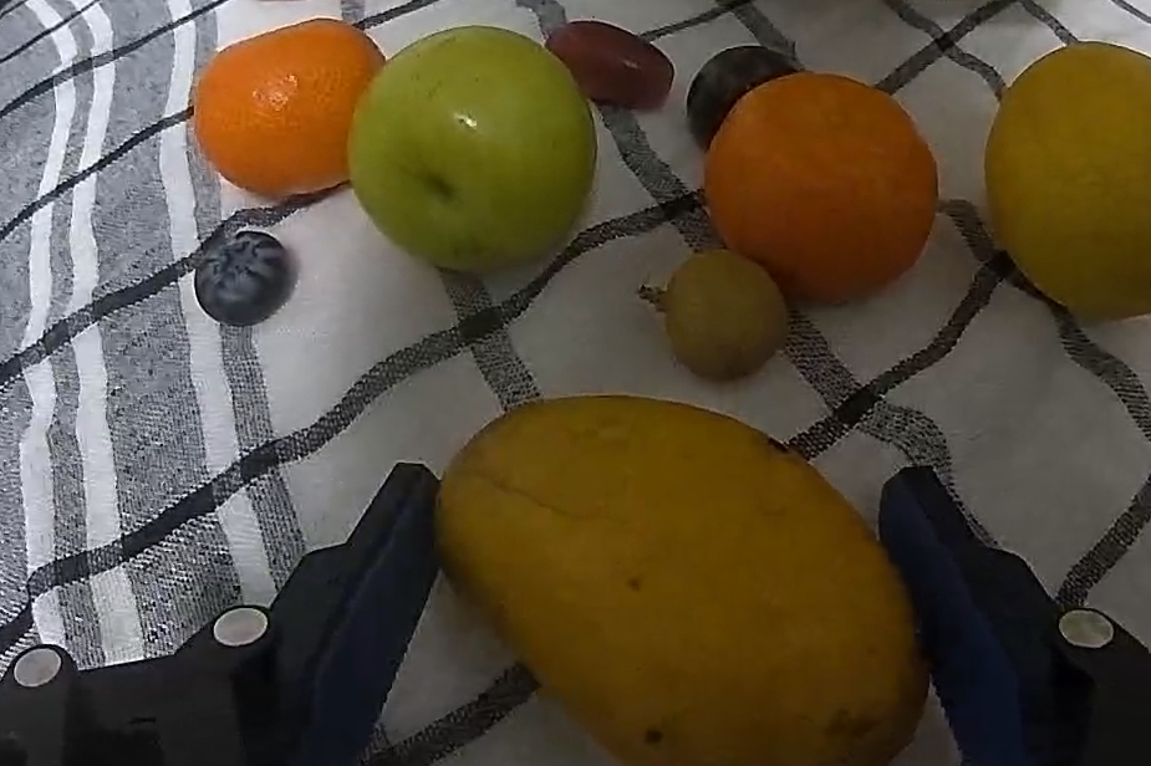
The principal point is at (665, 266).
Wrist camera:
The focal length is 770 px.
<question>What is the position of the blueberry expressed in the camera frame? Axes: x right, y down, z forward. Answer in millimetres.</question>
<answer>(-87, 0, 143)</answer>
<question>Give the yellow mango's coordinates in the camera frame, in millimetres, with axes x right, y down, z forward.</question>
<answer>(3, 37, 84)</answer>
<question>Measured from the camera, what are the coordinates of the tangerine along x right, y down, z forward? Please use millimetres.</question>
<answer>(-80, -36, 144)</answer>
<question>so where's the lemon relative to the camera? x, y, z please, in millimetres, axes x right, y down, z forward.</question>
<answer>(81, -18, 121)</answer>
<question>Please provide the camera-relative position of the green apple as an (x, y, z) triple in millimetres, using the convention x right, y down, z forward.</question>
<answer>(-32, -23, 128)</answer>
